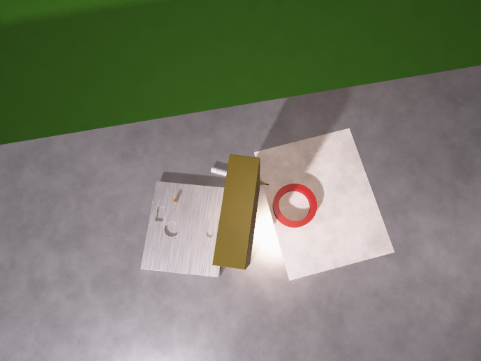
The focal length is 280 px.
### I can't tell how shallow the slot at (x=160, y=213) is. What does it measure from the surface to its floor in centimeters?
0.6

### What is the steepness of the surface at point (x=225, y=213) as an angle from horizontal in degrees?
0

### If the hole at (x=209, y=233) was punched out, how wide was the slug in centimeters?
1.6

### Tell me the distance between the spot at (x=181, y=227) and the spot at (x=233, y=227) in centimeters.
26.7

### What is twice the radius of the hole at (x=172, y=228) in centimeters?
3.6

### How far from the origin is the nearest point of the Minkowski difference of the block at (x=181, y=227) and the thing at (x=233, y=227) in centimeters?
1.6

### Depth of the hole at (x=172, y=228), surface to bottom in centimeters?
0.6

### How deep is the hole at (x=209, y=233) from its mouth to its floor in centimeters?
0.4

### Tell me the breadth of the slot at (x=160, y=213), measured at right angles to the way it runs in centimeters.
1.8

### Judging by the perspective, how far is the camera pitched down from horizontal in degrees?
75

